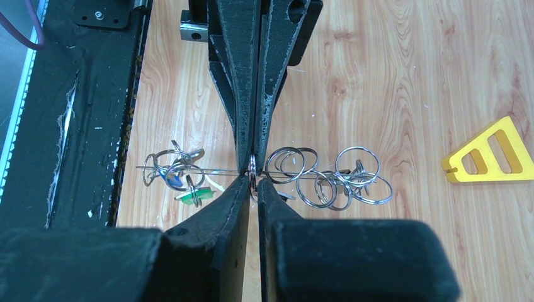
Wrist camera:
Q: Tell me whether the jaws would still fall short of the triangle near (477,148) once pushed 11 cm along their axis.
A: Yep.
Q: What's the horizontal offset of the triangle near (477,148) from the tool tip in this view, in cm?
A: Right 30.5 cm.
